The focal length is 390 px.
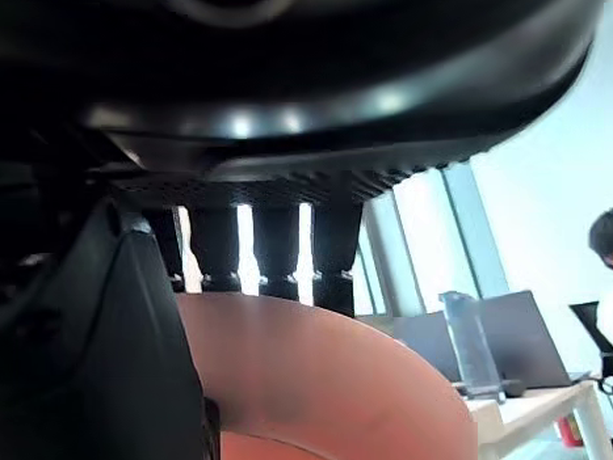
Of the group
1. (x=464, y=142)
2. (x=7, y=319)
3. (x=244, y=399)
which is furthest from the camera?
(x=244, y=399)

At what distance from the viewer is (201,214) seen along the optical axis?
104mm

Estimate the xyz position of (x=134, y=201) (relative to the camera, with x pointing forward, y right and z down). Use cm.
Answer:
(6.8, -3.1, -0.5)

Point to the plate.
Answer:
(334, 422)

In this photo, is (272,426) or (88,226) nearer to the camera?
(88,226)

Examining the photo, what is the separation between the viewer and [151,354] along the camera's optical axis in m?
0.06

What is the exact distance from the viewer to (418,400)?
10.9 centimetres

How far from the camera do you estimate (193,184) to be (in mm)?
67

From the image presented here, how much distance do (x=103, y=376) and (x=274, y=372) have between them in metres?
0.05

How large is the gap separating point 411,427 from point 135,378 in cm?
8.1

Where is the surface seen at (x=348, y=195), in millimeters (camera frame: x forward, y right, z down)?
(90, 9, -7)

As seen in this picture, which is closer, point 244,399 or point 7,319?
point 7,319

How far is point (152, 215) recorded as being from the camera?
0.10m

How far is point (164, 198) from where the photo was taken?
2.94 inches

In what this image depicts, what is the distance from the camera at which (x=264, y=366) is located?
97mm

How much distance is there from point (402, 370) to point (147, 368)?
72mm

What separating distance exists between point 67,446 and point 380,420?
0.260 feet

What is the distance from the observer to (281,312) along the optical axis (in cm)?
10.1
